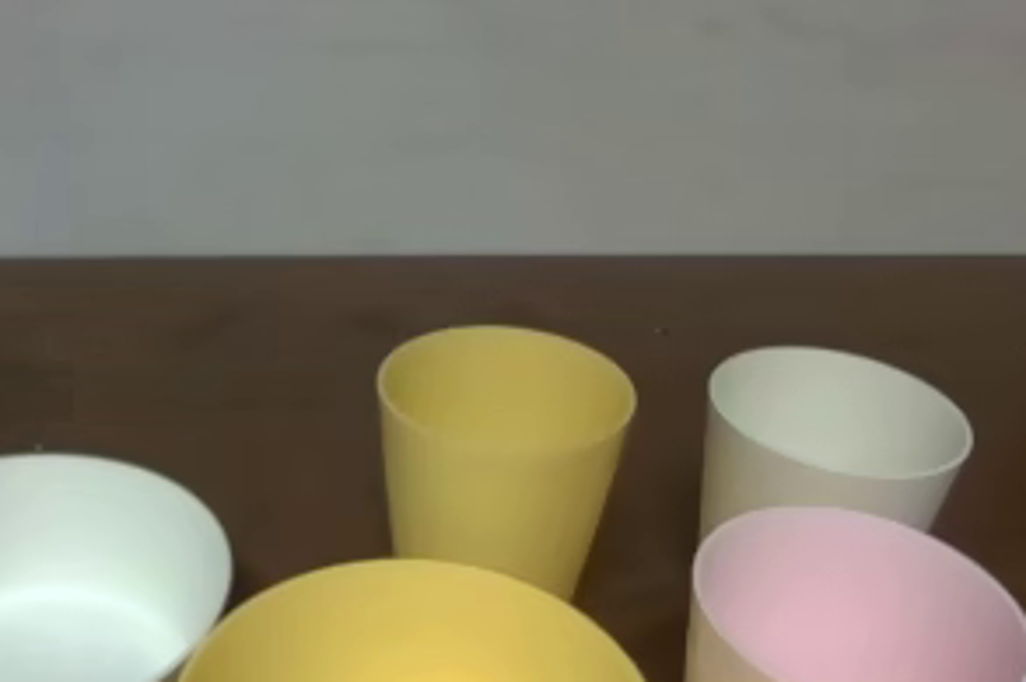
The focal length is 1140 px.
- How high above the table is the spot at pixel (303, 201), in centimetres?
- 3.1 cm
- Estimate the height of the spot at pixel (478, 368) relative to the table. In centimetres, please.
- 7.5 cm
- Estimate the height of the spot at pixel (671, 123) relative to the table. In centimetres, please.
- 7.8 cm
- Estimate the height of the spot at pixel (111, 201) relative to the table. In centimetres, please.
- 3.1 cm
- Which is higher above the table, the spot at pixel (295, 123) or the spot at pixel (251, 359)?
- the spot at pixel (295, 123)
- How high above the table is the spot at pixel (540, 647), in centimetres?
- 3.6 cm
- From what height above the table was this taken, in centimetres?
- 25.3 cm
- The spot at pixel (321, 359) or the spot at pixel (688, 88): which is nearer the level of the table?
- the spot at pixel (321, 359)
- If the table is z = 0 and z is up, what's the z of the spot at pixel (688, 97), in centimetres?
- 9.3 cm
